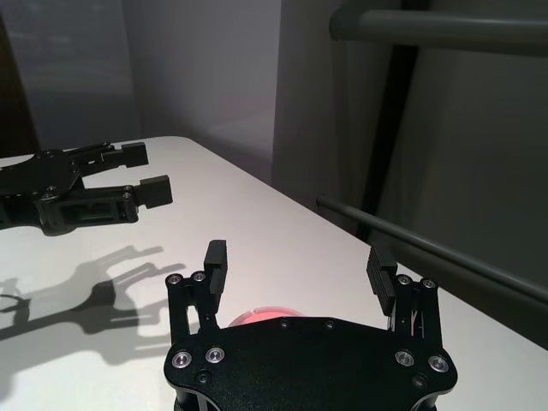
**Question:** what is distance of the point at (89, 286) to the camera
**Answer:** 12.0in.

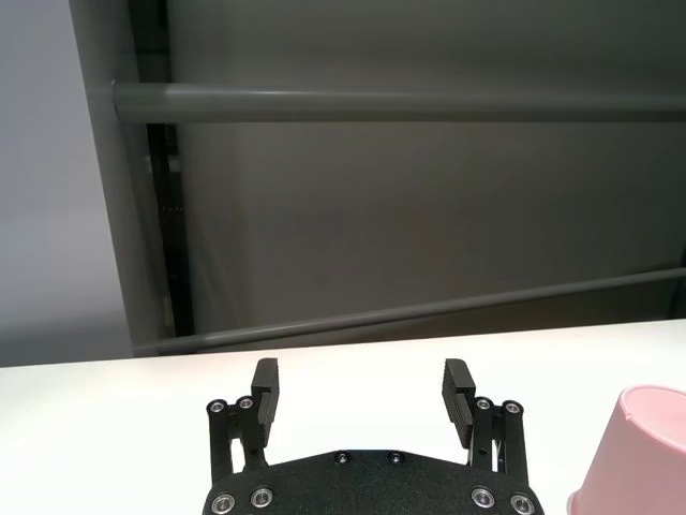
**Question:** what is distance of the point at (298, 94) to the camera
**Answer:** 21.6in.

